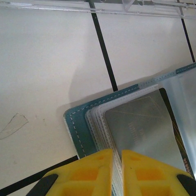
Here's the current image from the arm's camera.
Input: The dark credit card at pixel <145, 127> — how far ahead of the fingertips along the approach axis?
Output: 2.1 centimetres
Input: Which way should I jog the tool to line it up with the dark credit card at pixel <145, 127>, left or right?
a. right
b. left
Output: a
